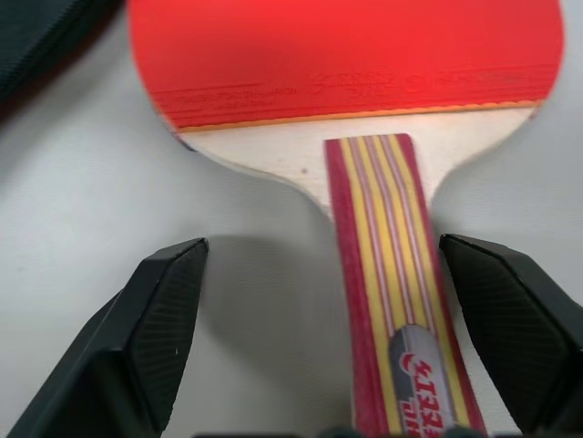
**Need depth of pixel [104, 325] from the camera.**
6.1 cm.

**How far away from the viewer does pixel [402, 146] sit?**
9.9 cm.

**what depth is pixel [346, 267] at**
8.6 cm.

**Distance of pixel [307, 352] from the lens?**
9.8 cm.

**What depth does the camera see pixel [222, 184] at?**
11.4 cm.

